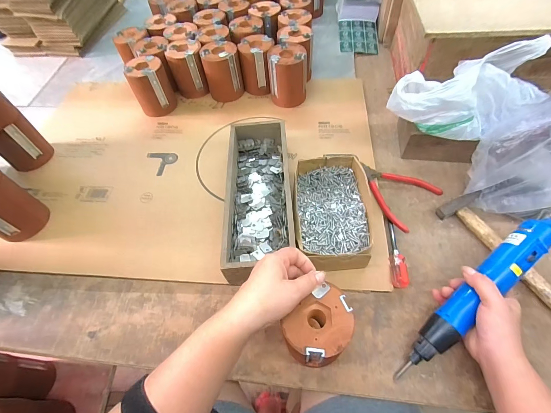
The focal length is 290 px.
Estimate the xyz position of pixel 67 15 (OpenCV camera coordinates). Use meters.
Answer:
(-0.529, -0.486, 0.729)

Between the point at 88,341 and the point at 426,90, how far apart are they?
0.61 meters

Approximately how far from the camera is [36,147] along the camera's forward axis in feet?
1.84

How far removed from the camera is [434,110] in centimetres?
44.5

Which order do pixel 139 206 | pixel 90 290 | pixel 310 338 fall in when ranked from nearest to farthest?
pixel 310 338 → pixel 90 290 → pixel 139 206

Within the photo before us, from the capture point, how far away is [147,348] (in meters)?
0.39

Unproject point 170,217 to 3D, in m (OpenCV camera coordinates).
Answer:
(-0.182, 0.020, 0.497)

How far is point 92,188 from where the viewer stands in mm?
542

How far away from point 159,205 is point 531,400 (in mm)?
544

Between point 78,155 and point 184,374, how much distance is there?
0.55 m

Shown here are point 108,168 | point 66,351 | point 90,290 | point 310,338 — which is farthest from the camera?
point 108,168

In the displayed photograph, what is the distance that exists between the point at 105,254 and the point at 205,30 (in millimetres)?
528

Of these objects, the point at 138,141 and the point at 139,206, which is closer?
the point at 139,206

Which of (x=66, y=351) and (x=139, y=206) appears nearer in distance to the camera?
(x=66, y=351)

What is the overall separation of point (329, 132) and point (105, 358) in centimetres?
53.2

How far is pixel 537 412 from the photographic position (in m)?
0.27

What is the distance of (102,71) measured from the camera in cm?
77.3

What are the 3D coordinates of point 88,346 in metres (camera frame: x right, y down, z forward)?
(-0.257, 0.193, 0.395)

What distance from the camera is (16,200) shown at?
44.4cm

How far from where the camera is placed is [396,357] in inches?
14.45

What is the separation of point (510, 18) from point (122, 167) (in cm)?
68.6

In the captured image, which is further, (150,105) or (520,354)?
(150,105)

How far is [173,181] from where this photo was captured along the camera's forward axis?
0.55 metres
